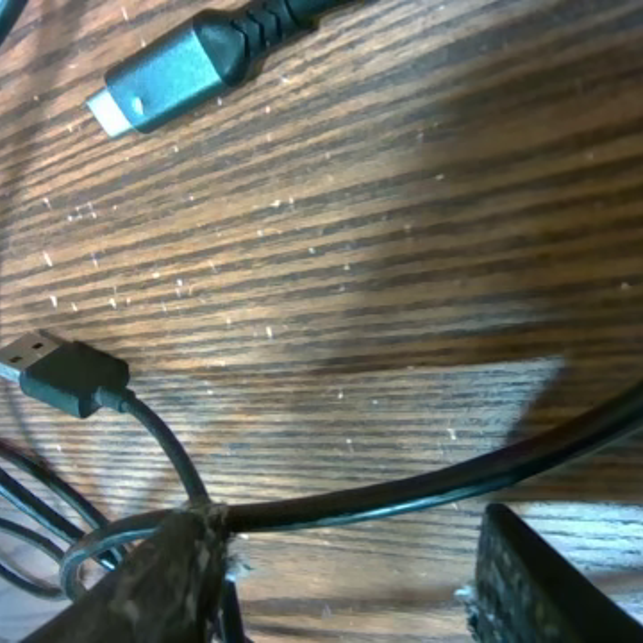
The estimated width of the black USB plug at (65, 372) is 0.016 meters.
The black USB plug at (65, 372) appears at a camera distance of 0.130 meters.
